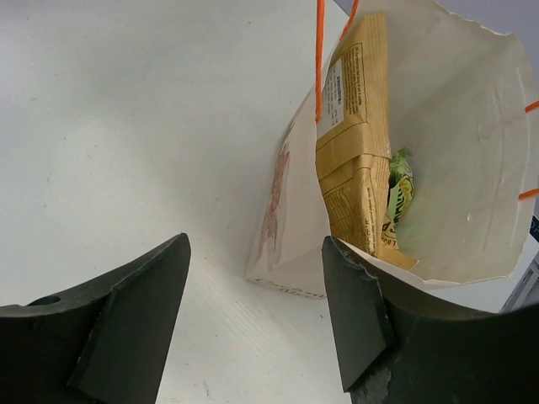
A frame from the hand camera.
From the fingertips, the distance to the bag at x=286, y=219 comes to 3.6 inches.
